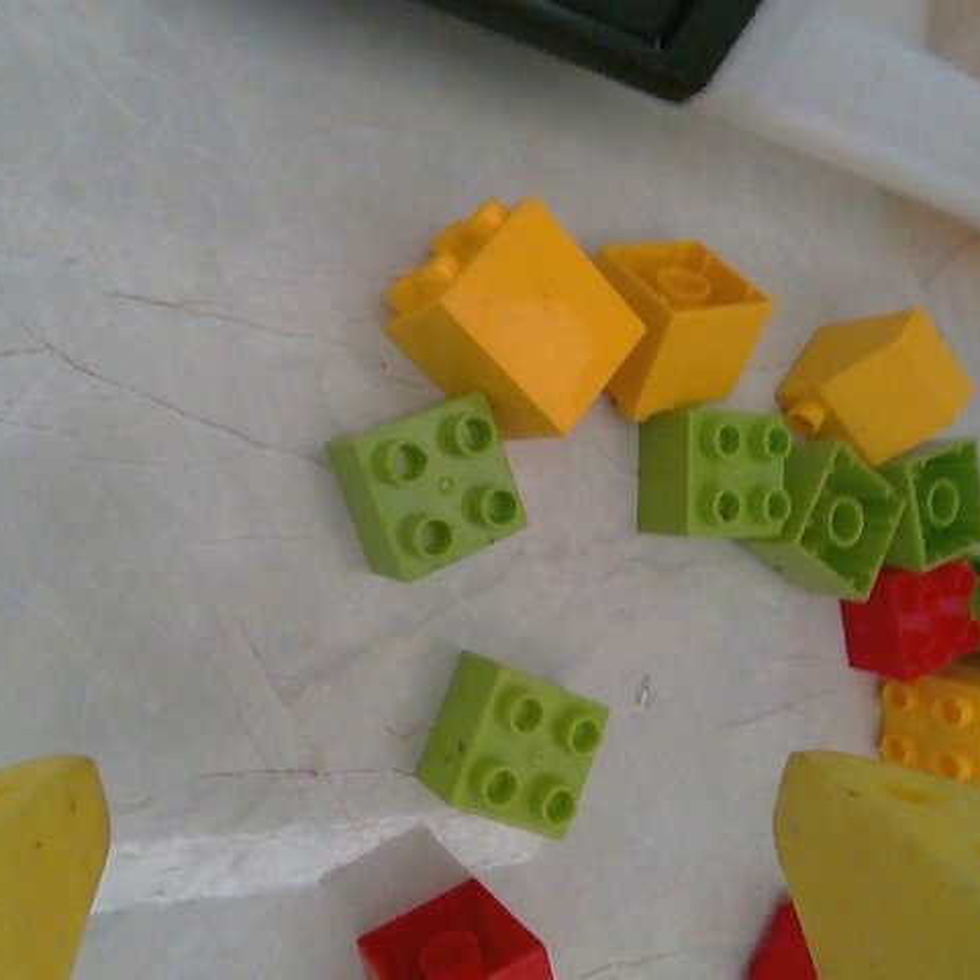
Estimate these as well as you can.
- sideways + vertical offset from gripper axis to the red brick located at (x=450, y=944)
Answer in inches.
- Right by 0.1 inches, then down by 3.5 inches
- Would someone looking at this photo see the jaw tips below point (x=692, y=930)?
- No
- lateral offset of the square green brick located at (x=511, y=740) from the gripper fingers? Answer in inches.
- Right by 0.6 inches
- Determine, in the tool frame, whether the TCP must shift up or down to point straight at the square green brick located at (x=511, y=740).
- Down
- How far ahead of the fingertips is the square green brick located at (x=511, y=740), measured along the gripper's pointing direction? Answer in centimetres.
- About 6.5 centimetres
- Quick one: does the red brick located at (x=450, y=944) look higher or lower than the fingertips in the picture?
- Lower
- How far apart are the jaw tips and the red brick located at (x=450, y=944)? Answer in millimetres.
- About 100 millimetres
